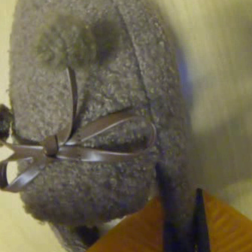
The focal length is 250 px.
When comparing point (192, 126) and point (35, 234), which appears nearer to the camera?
point (192, 126)

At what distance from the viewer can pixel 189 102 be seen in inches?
6.22

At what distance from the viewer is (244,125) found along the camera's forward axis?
157mm

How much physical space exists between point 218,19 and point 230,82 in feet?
0.166

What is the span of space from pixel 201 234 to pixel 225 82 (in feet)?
0.362

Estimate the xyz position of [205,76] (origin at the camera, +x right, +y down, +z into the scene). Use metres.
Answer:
(0.051, -0.037, 0.152)

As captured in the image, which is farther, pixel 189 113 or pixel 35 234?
pixel 35 234

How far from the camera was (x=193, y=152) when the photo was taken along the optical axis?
166 mm

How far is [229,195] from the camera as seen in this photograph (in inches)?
6.79

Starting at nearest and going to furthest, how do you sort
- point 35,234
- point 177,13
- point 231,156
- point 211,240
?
point 211,240, point 177,13, point 231,156, point 35,234

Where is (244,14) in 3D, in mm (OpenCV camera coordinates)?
(77, -87, 137)

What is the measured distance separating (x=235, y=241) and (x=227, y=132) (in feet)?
0.310

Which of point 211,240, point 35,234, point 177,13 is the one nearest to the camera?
point 211,240

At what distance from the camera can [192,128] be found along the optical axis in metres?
0.162

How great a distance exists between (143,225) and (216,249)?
3.8cm

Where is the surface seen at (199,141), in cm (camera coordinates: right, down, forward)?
(5.0, 1.3, 16.4)

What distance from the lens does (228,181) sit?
170 mm

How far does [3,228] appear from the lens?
209 mm

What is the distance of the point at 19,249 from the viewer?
8.49 inches

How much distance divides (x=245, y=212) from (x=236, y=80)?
125 millimetres

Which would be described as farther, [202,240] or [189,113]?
[189,113]

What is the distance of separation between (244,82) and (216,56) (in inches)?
1.12

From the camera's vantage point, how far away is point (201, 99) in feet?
0.513
